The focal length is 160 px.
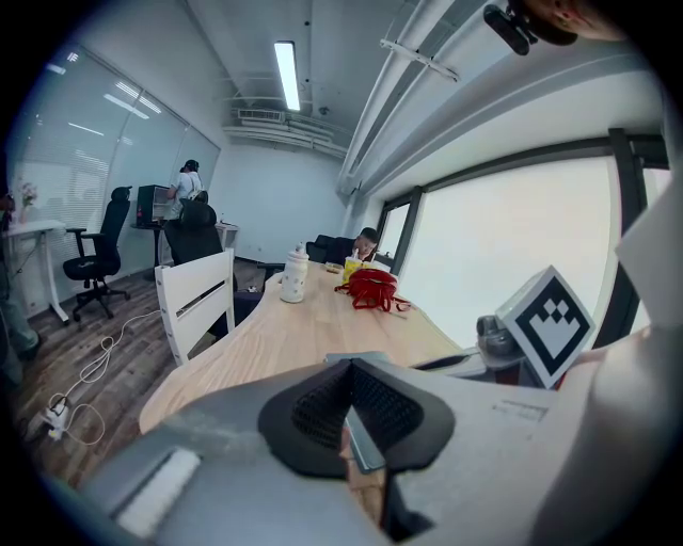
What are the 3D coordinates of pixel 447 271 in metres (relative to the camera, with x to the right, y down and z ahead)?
(0.769, -0.038, 1.100)

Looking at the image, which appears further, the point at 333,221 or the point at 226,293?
the point at 333,221

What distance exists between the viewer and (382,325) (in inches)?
20.63

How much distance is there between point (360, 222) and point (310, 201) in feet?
4.39

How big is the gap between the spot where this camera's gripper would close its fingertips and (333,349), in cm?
26.2

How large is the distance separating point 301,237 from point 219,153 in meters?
2.68

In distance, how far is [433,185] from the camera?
129.4cm

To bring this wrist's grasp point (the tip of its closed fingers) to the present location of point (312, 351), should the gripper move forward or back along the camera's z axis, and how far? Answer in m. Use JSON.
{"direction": "forward", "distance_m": 0.208}

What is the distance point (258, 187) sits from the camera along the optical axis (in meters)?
2.92

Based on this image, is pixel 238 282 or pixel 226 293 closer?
pixel 226 293

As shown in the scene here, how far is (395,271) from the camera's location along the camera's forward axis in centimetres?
170.5

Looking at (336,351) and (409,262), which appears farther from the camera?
(409,262)

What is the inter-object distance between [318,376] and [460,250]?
50.20 inches

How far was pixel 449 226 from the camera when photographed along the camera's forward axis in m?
1.14

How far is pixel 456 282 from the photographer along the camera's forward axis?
3.284ft

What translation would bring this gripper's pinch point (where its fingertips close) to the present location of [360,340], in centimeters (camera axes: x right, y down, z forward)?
(3.0, 11.6, 29.5)

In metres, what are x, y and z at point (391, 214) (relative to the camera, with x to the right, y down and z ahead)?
(0.676, -0.920, 2.268)

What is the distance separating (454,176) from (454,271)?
0.78 m

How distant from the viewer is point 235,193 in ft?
9.36

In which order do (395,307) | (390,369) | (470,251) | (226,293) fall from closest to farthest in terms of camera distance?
(390,369)
(226,293)
(395,307)
(470,251)

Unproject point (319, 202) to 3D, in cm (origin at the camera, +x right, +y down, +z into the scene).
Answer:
(-55.2, -157.9, 320.8)

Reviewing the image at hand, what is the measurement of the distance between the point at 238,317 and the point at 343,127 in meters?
3.53

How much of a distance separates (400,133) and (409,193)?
76.4 centimetres

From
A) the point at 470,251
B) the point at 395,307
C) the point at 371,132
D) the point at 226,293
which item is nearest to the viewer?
the point at 226,293

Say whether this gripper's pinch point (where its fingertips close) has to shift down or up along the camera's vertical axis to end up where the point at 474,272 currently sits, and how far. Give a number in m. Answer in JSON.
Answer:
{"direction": "up", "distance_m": 0.079}

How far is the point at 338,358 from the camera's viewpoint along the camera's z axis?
1.020ft

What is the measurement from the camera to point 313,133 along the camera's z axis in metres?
2.46
